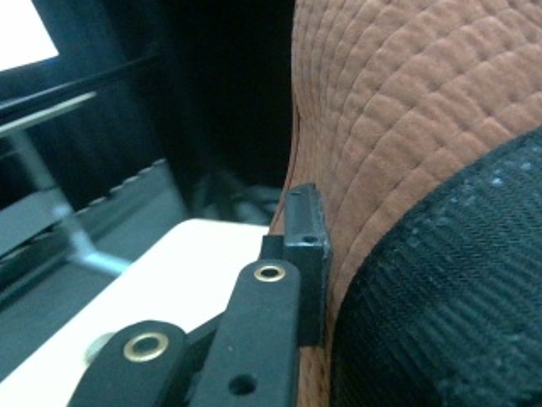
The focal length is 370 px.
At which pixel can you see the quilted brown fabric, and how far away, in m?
(454,119), 0.068 m

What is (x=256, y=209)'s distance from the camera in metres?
1.59

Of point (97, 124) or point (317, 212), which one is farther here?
point (97, 124)

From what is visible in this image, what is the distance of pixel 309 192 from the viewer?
113 mm

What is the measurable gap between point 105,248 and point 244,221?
2.307 feet

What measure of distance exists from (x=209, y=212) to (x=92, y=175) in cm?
100.1

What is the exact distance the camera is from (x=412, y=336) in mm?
61

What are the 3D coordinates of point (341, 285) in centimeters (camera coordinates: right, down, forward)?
(1.6, 1.9, 8.3)

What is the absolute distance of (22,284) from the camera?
5.728 ft

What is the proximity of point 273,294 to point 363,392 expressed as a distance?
26mm

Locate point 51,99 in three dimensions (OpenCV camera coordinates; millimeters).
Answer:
(-658, -314, 1136)

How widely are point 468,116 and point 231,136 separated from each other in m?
1.55

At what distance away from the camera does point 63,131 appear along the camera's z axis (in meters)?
2.10

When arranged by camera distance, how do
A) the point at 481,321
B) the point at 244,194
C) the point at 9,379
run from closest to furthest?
the point at 481,321 → the point at 9,379 → the point at 244,194

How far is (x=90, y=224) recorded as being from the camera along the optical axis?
208.6 centimetres

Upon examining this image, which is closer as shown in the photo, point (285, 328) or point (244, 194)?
point (285, 328)

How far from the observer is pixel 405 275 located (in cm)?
6.4

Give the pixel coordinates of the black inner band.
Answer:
(505,280)

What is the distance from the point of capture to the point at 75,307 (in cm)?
150.5
